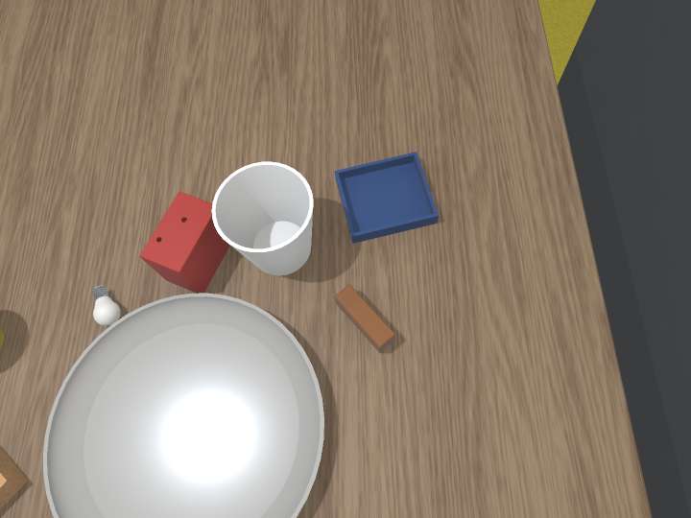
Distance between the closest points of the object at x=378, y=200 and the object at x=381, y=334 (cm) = 5
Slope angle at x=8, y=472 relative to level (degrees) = 90
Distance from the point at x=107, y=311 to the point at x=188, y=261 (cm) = 9
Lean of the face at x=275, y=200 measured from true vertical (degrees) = 9
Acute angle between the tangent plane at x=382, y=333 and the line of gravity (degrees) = 90
